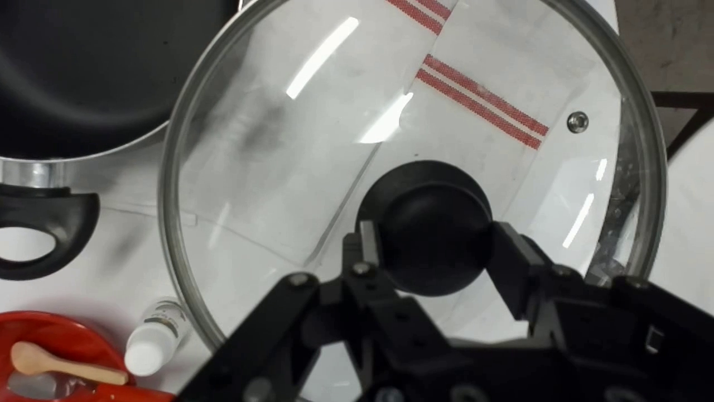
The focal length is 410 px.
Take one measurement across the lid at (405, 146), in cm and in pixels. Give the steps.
Physical span ≈ 25.1 cm
Edge pixels: (160, 187), (653, 105)
Span in pixels = sqrt((653 - 160)^2 + (187 - 105)^2) = 500 px
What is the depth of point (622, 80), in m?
0.21
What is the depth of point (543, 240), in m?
0.42
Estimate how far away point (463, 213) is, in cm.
16.1
